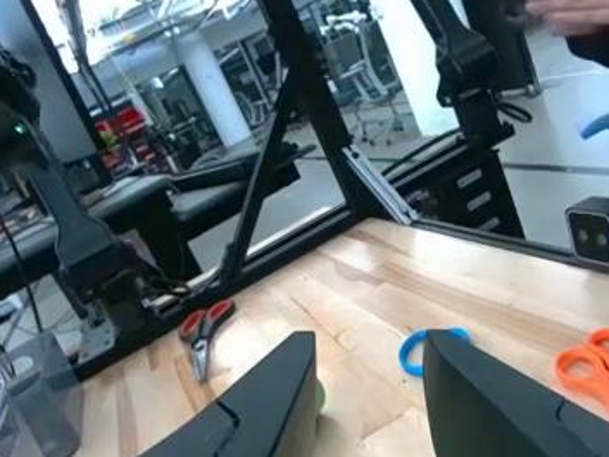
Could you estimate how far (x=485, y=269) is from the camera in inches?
20.00

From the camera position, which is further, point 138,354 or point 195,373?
point 138,354

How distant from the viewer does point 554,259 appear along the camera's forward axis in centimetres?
47.1

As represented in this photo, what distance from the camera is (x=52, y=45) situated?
35.83 inches

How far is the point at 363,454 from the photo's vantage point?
1.146 feet

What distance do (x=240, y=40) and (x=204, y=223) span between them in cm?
339.0

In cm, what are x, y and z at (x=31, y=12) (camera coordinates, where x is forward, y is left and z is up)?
(90.3, 42.9, 33.9)

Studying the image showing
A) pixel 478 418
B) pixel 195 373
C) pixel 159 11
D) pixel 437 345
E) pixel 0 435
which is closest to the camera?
pixel 478 418

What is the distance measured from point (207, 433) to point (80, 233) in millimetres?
671

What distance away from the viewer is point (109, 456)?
0.493m

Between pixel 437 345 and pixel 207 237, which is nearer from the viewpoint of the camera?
pixel 437 345

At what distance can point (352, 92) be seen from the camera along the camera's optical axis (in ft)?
14.136

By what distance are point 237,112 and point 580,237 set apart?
4.054 meters

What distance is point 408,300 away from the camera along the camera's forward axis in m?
0.517

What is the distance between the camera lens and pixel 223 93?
167.95 inches

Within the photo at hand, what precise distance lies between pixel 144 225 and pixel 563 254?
823 millimetres

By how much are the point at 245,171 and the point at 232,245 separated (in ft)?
1.376

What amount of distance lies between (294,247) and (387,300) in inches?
9.94

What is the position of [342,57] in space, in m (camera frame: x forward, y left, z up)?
(4.262, -0.288, 1.282)

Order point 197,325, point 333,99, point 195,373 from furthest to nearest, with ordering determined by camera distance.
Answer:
point 333,99, point 197,325, point 195,373

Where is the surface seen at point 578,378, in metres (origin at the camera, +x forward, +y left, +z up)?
(0.315, -0.159, -0.087)

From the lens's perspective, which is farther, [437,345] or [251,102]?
[251,102]

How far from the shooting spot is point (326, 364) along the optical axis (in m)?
0.473
